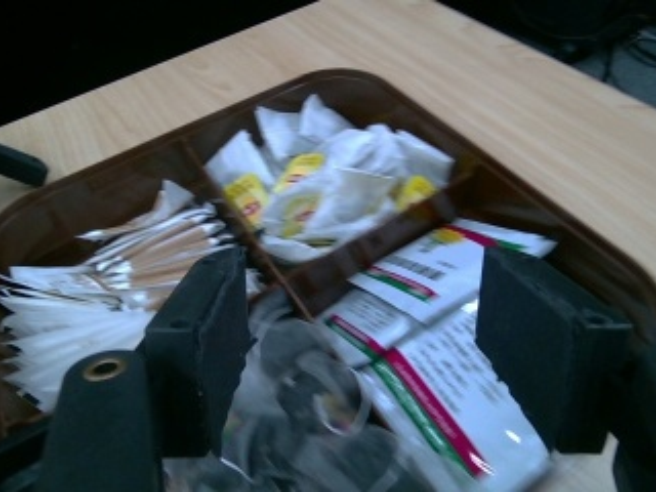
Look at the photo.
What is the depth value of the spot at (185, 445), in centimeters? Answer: 7.0 centimeters, roughly.
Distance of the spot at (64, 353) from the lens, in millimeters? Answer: The depth is 196 millimeters.
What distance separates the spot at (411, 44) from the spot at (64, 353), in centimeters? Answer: approx 38.6 centimeters
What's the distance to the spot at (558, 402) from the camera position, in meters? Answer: It's 0.072 meters away.
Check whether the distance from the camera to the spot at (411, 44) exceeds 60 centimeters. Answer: no
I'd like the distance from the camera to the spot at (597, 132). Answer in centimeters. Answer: That's 33.5 centimeters.
